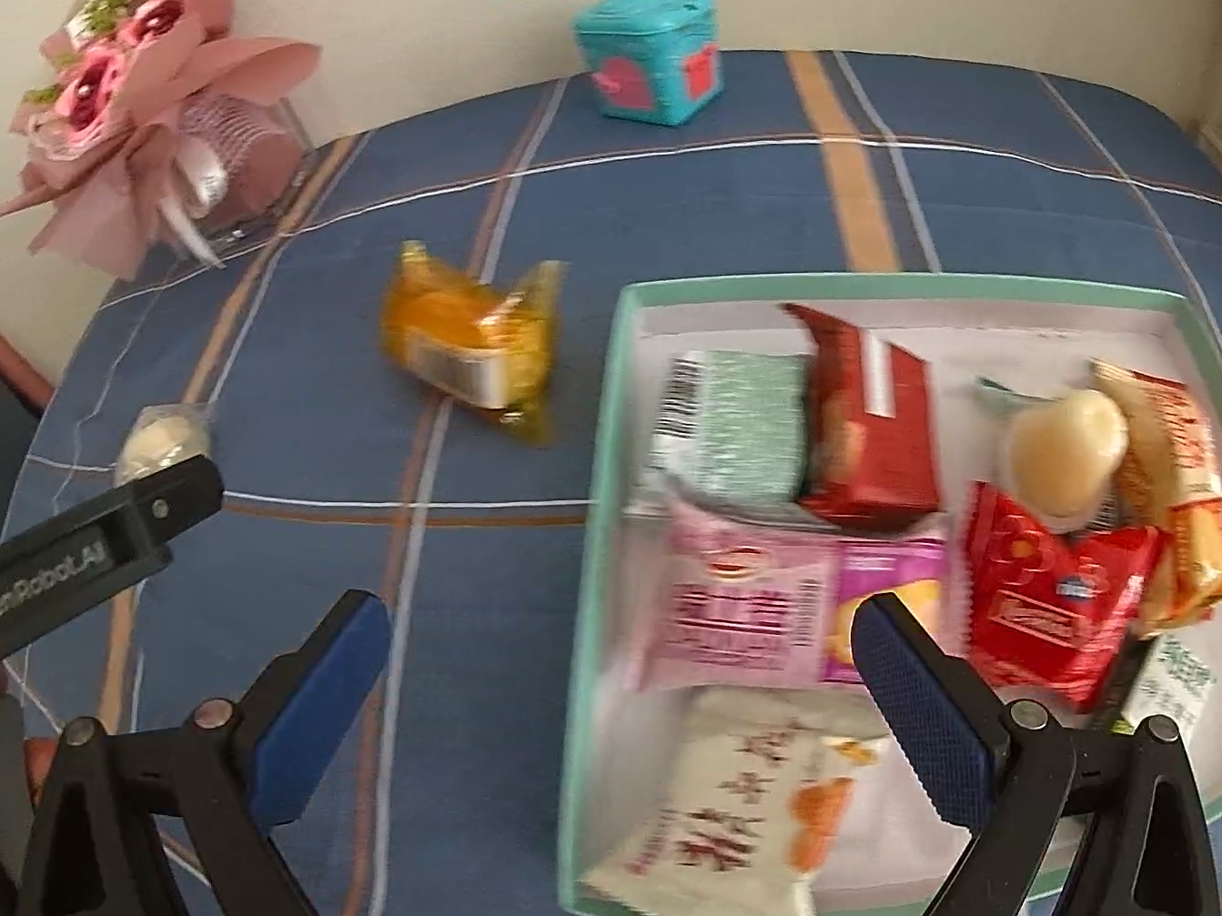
Is the tray @ (1026, 333) to the right of the green packet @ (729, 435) or to the left of it, in the image? right
Quick check: is the green packet narrow enough for fingers that open to 0.09 metres? Write 1 for yes and 0 for no. 1
In the camera's frame, what displacement brings the red pouch @ (870, 435) to where the tray @ (1026, 333) is? Give left/right, up/down and forward/back. Report lengths in m. 0.110 metres to the right, 0.046 metres up, 0.043 metres forward
